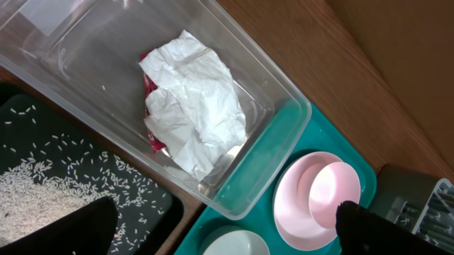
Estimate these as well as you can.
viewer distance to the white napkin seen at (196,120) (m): 0.306
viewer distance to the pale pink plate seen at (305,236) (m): 0.443
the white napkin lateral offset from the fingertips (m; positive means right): -0.042
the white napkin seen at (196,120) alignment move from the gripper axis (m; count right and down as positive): -0.042, 0.053
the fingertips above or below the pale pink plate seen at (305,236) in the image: above
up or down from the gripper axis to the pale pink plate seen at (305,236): down
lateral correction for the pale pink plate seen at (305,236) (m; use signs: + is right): 0.149
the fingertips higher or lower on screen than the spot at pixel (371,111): lower
